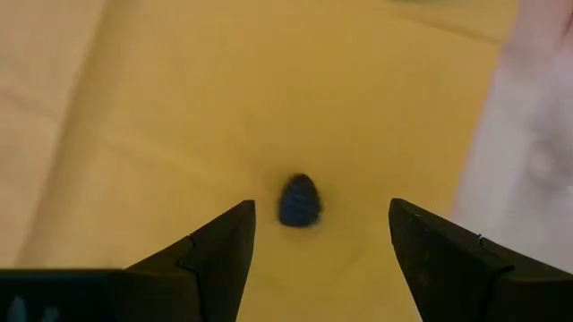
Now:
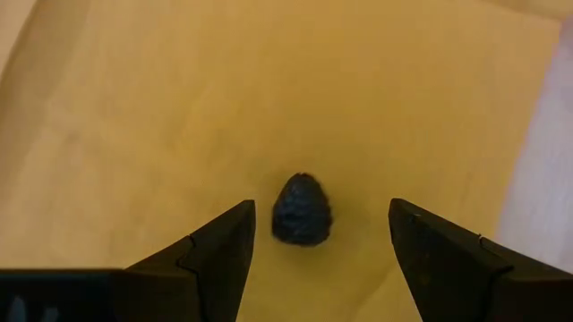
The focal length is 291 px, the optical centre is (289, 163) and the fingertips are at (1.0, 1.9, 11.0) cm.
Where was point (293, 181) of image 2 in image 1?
[291, 179]
